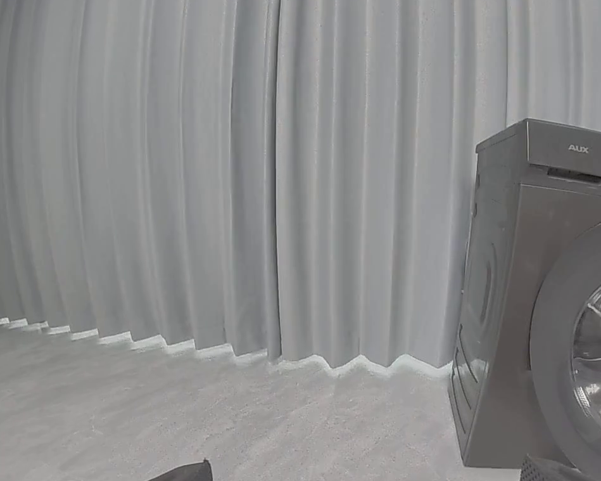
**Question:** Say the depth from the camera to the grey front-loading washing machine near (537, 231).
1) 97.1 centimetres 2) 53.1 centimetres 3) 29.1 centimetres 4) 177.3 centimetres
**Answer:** 2)

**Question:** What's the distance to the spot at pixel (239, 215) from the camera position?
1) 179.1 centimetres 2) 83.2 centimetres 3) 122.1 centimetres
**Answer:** 3)

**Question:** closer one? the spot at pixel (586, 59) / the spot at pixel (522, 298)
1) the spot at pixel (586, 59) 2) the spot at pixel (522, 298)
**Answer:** 2)

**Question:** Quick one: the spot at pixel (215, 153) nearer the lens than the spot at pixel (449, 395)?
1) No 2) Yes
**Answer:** 1)

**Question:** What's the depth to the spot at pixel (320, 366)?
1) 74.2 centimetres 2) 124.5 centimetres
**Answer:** 2)

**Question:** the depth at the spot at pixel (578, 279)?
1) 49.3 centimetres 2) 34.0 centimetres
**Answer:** 1)

